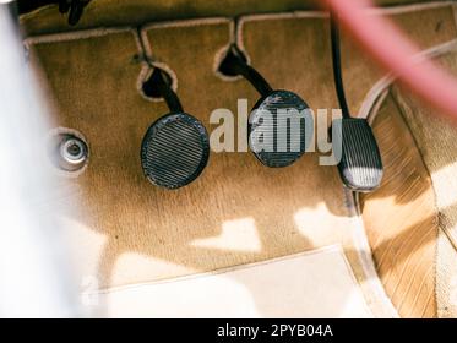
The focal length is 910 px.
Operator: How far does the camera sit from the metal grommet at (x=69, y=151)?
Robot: 96.5 cm.
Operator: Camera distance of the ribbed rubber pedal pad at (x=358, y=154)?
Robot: 94.0 cm.
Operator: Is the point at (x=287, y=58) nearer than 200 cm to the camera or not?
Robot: Yes.
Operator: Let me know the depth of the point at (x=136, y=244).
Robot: 96.3 cm.
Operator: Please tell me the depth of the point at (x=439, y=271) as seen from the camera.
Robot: 93.5 cm.
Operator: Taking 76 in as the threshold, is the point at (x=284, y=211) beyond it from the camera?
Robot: No.
